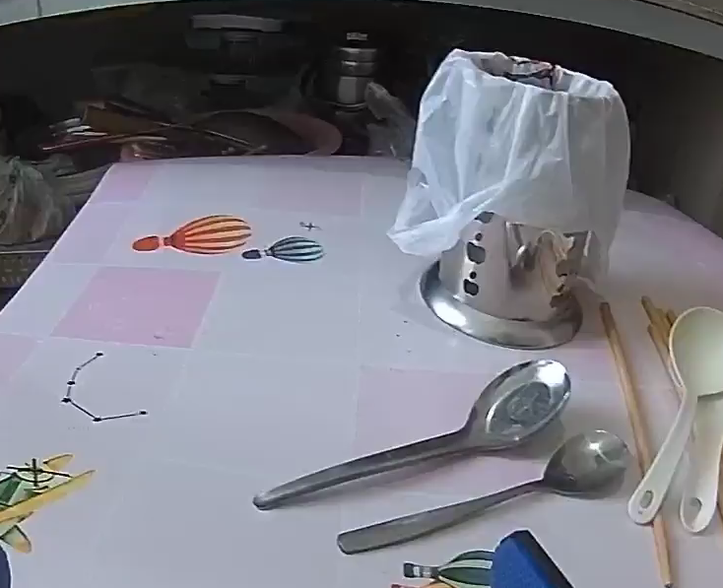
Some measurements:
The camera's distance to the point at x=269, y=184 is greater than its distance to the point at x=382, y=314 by 0.162 metres.
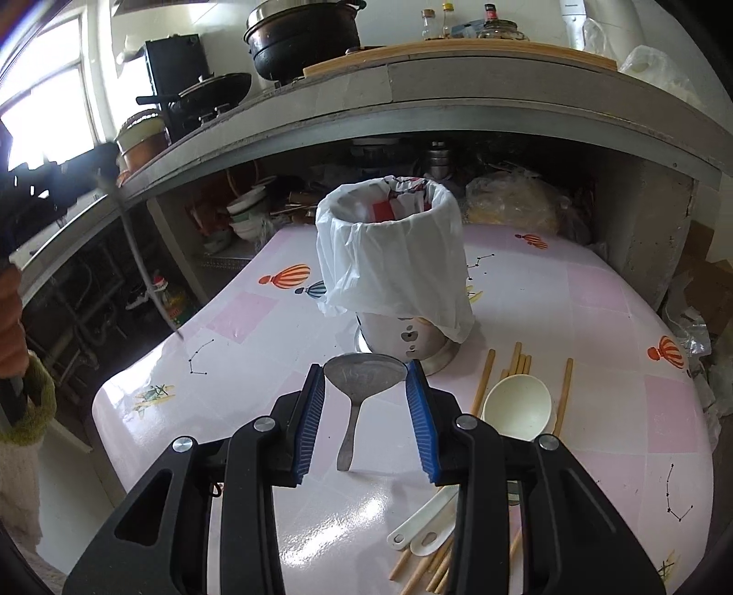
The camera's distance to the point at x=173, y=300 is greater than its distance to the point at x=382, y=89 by 0.723 metres.
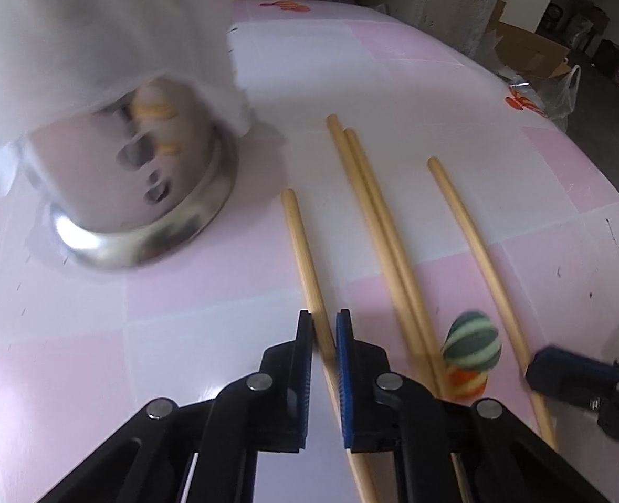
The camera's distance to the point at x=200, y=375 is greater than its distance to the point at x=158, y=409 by 0.051 metres.
